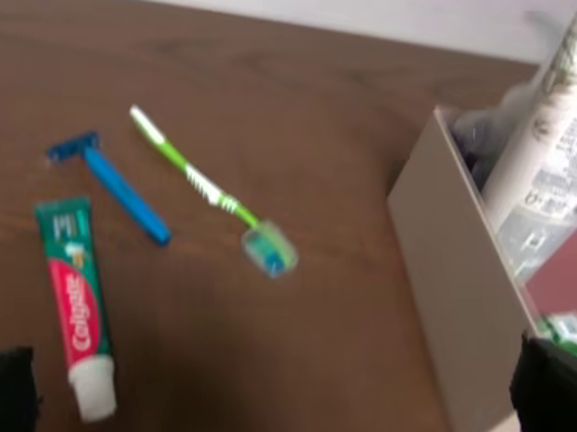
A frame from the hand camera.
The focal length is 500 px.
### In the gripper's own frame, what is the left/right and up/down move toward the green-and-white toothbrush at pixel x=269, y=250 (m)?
The alignment correction needed for the green-and-white toothbrush at pixel x=269, y=250 in the end effector's frame is 0.003 meters right and 0.105 meters down.

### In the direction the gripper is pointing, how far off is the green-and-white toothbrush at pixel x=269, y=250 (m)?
Along the tool axis, the green-and-white toothbrush at pixel x=269, y=250 sits beyond the tool tip by 0.206 meters.

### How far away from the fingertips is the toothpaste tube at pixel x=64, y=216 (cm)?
Measured at the fingertips, my distance to the toothpaste tube at pixel x=64, y=216 is 25.5 centimeters.

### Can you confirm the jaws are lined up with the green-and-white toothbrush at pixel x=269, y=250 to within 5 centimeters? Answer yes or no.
no

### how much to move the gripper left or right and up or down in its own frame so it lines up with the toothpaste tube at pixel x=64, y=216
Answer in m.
Aligning the claw with the toothpaste tube at pixel x=64, y=216 in the gripper's own frame takes 0.127 meters left and 0.081 meters down.

